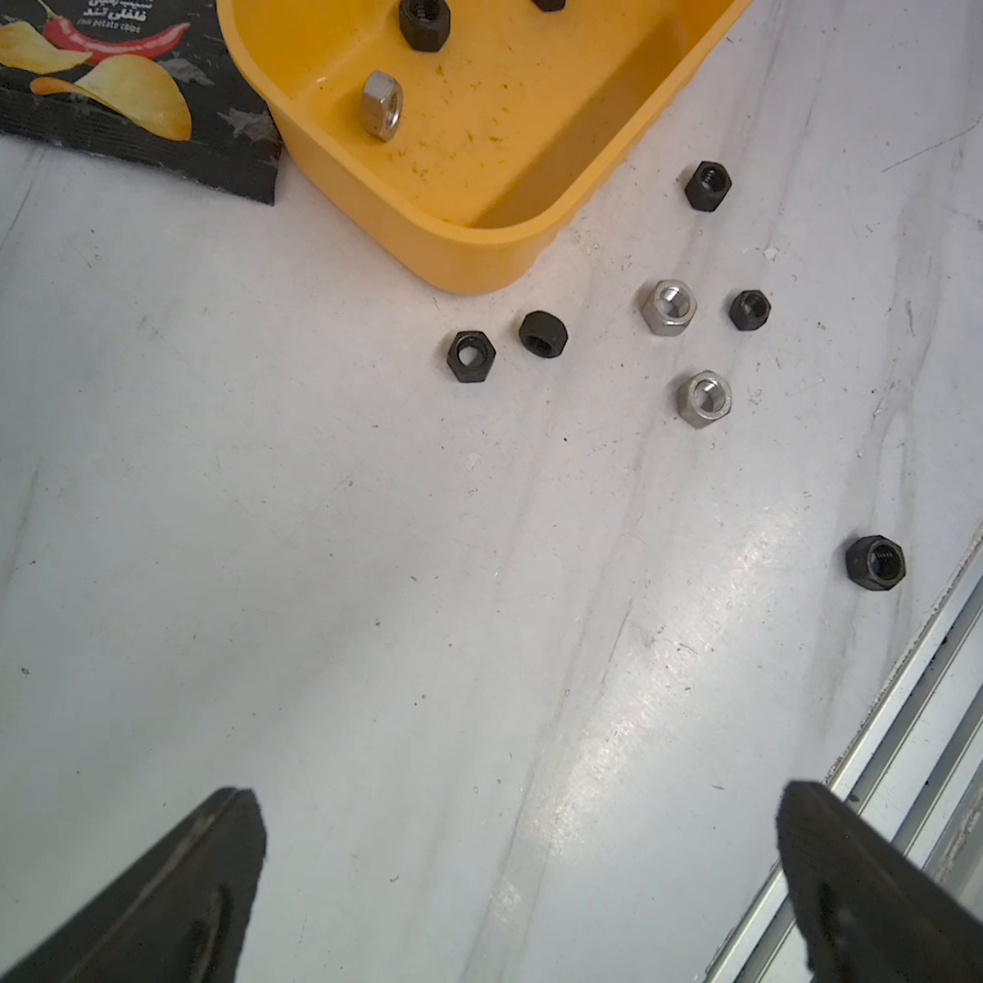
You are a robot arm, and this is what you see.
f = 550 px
### Which half of the picture would contain the silver nut at column 670, row 301, right or left, after a flip that keeps the left and right edges where they are?
right

### Assuming x increases rightward, does the silver nut at column 670, row 301 have a smaller x-coordinate than the image's centre pixel?
no

